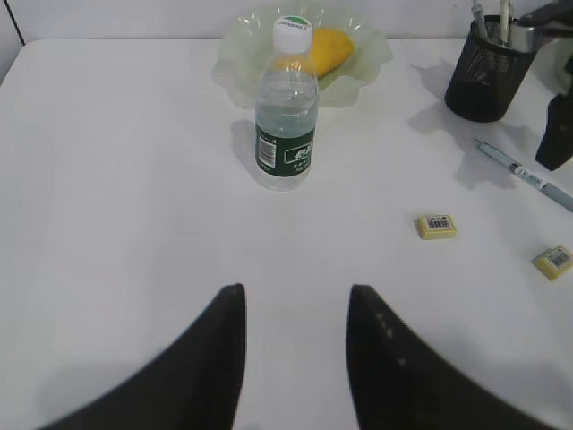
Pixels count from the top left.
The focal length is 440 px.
the surface at 364,320–the surface at 88,394 distance (mm): 302
direct distance the surface at 338,46–the surface at 280,281 (mm): 327
measured depth of the surface at 227,340 (mm): 93
the surface at 286,51 range from camera (mm): 364
closer to camera (the surface at 88,394 vs the surface at 338,46): surface at 88,394
